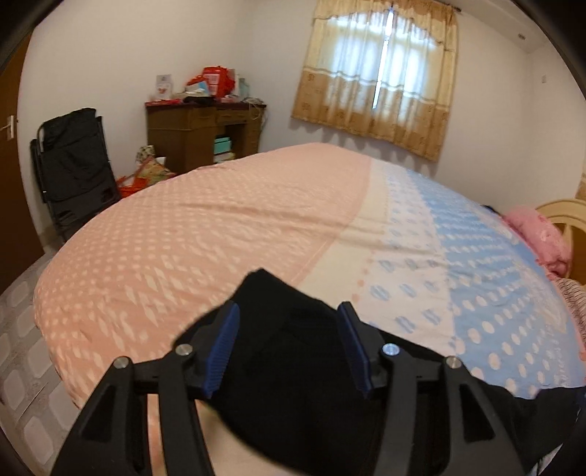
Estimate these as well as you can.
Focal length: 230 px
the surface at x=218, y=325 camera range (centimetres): 9.2
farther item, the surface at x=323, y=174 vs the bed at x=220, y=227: surface at x=323, y=174
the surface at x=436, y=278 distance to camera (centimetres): 32.8
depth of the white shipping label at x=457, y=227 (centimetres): no white shipping label in view
